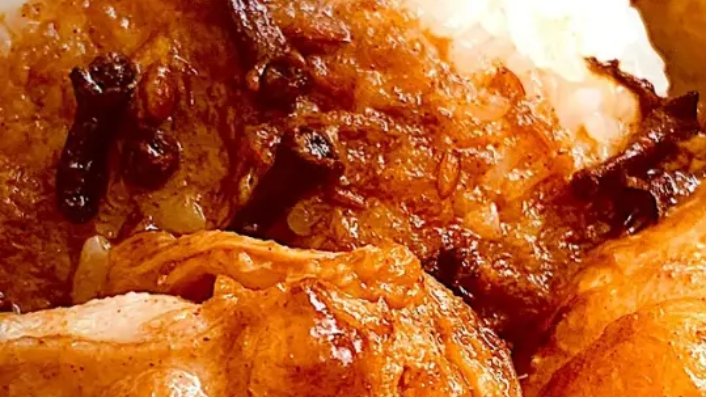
how far the dark spice fleck at (94, 132) from the spot at (477, 210)
roughly 4.3cm
what is distance of the dark spice fleck at (94, 132) to the camera
roughly 24.1cm
Distance of the spot at (140, 12) from the lens?
roughly 25.2cm
How far is the spot at (66, 81) located from the spot at (140, 12)?
roughly 1.2cm
Looking at this photo, what's the depth of the spot at (477, 210)?
roughly 24.6cm
the camera and the spot at (246, 47) more than 40cm apart? True or false?
false
Give me the depth of the spot at (66, 81).
roughly 24.8cm
